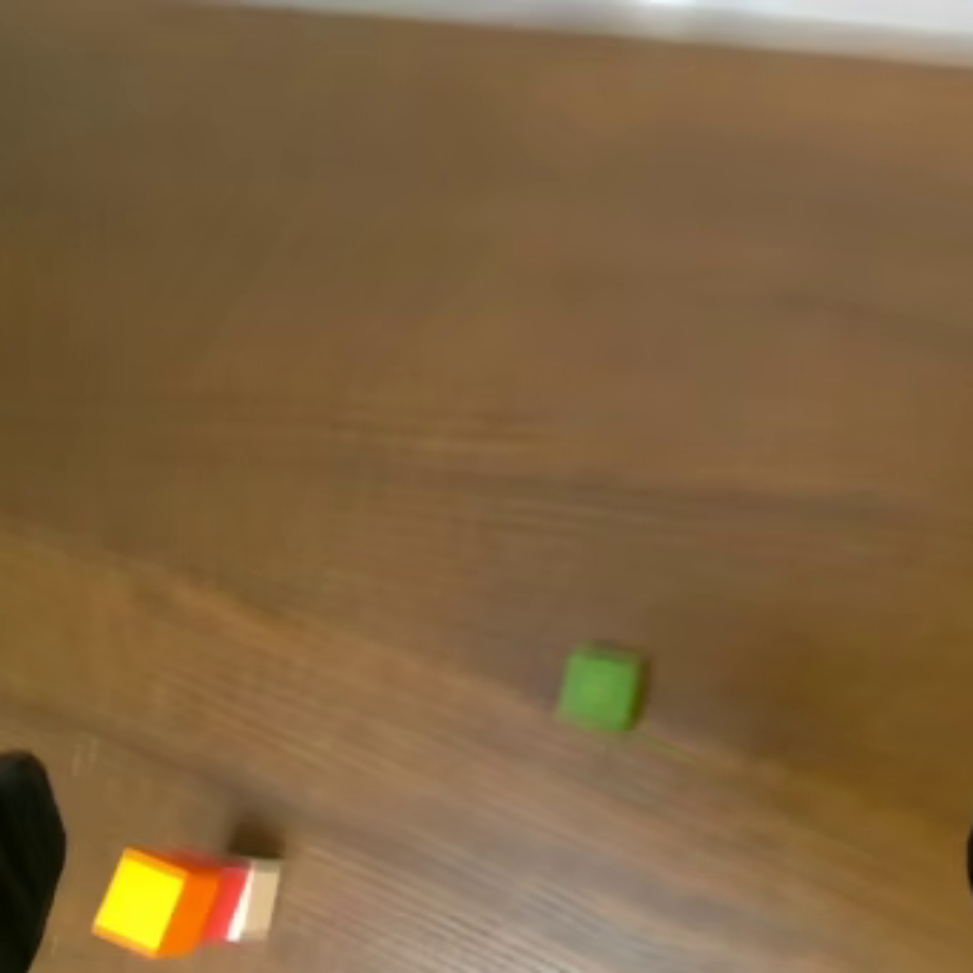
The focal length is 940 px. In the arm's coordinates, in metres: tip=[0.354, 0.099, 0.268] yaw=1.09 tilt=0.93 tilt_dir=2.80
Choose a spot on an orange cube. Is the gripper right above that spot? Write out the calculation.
Orange cube: pixel (149, 900)
Spot straight below the gripper: (646, 909)
Gap right in the picture ≈ -0.162 m
Gap up in the picture ≈ -0.003 m
Picture right, in the arm's axes = (cos(yaw), sin(yaw)) = (cos(1.09), sin(1.09)) = (0.462, 0.887)
Picture up, in the arm's axes = (-sin(yaw), cos(yaw)) = (-0.887, 0.462)
Move = gap right * picture right + gap up * picture up = -0.162 * (0.462, 0.887) + (-0.003) * (-0.887, 0.462) = (-0.072, -0.145) m
Goal = tip + move = (0.354, 0.099) + (-0.072, -0.145) = (0.282, -0.046) m
Length of the move = sqrt((-0.072)^2 + (-0.145)^2) = 0.162 m
Lined up (within 0.02 m)? 0.162 >= 0.02, so no
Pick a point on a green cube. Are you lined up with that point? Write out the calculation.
Green cube: pixel (600, 686)
Spot straight below the gripper: (646, 909)
Gap right in the picture ≈ -0.013 m
Gap up in the picture ≈ 0.080 m
Picture right, in the arm's axes = (cos(yaw), sin(yaw)) = (cos(1.09), sin(1.09)) = (0.462, 0.887)
Picture up, in the arm's axes = (-sin(yaw), cos(yaw)) = (-0.887, 0.462)
Move = gap right * picture right + gap up * picture up = -0.013 * (0.462, 0.887) + 0.080 * (-0.887, 0.462) = (-0.077, 0.025) m
Goal = tip + move = (0.354, 0.099) + (-0.077, 0.025) = (0.277, 0.124) m
Length of the move = sqrt((-0.077)^2 + 0.025^2) = 0.081 m
Lined up (within 0.02 m)? 0.081 >= 0.02, so no
